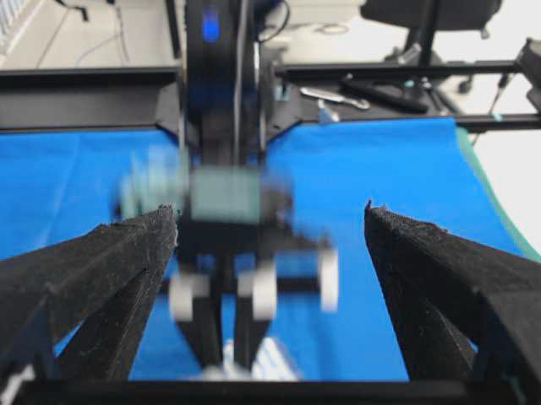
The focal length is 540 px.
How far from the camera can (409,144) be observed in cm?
72.1

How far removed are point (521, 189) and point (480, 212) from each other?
7.9cm

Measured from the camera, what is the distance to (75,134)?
722 mm

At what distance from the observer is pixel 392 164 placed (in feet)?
2.240

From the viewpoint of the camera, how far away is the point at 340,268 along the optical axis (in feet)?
1.748

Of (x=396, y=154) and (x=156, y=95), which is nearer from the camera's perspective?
(x=396, y=154)

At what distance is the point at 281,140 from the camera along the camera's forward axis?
2.368 feet

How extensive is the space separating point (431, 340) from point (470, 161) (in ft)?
2.025

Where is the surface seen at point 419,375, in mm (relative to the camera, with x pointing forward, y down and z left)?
(126, 42, -37)

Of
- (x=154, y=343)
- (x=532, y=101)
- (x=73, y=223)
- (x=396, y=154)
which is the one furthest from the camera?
(x=532, y=101)

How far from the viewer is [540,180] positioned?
2.167ft

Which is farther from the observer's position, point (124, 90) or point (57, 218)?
point (124, 90)

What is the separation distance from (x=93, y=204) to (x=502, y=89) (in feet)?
2.114

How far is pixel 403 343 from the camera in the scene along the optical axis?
0.444ft

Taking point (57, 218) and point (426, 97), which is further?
point (426, 97)

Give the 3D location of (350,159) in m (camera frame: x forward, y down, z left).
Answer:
(0.691, -0.050, -0.115)

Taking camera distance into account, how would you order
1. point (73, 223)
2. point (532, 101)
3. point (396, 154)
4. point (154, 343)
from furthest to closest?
point (532, 101) > point (396, 154) > point (73, 223) > point (154, 343)

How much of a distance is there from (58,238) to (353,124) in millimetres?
412

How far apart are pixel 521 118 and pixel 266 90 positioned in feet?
1.209

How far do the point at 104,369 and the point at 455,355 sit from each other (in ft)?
0.251

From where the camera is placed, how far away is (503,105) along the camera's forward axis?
822 millimetres

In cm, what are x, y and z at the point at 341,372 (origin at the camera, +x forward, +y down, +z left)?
(43.6, 14.1, -6.6)

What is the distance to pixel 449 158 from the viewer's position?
695 millimetres
